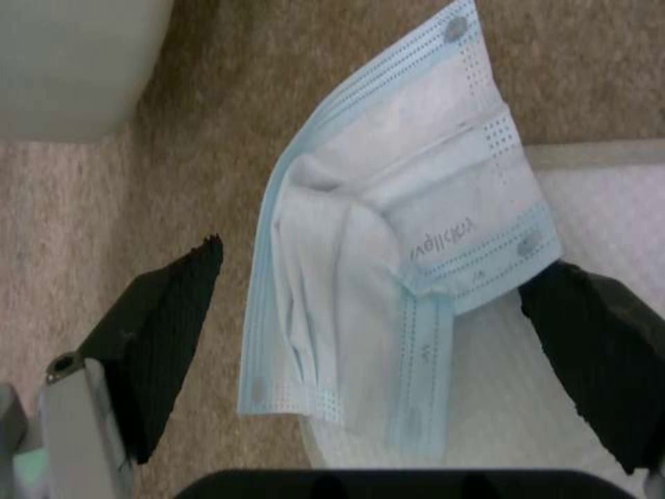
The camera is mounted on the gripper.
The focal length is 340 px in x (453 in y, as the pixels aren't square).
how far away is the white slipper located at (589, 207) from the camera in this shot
0.107 metres.
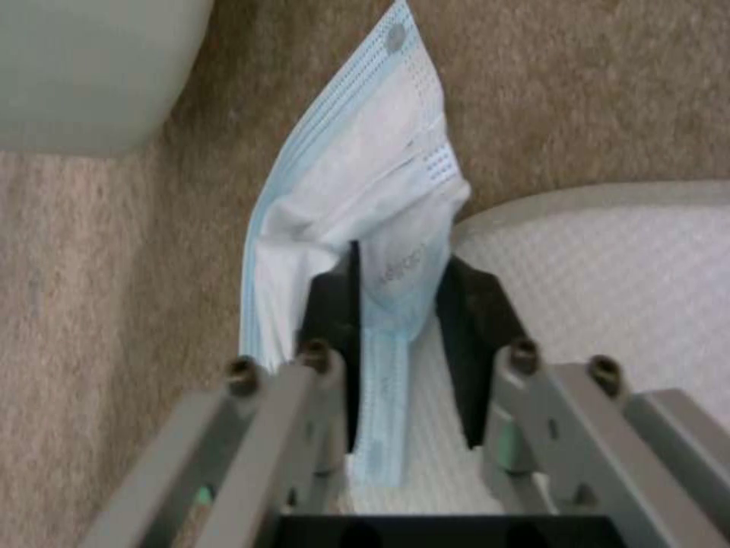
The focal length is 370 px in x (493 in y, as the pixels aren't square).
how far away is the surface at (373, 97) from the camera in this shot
0.148 metres.
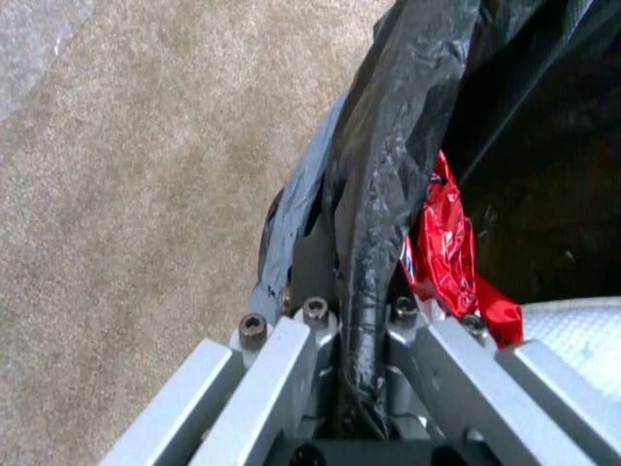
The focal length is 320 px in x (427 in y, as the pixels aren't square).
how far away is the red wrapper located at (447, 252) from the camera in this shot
0.123 metres.
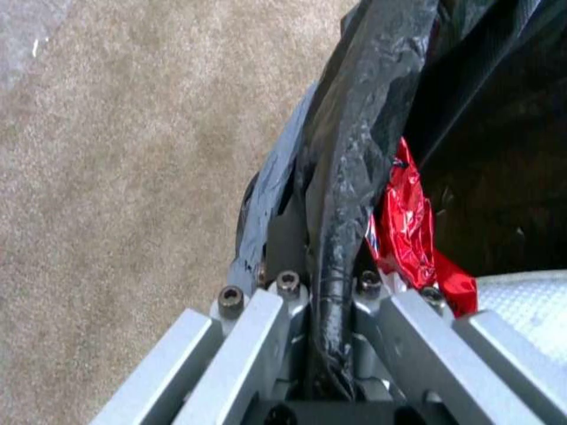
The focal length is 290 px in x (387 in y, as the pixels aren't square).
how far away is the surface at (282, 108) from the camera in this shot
0.423 metres.
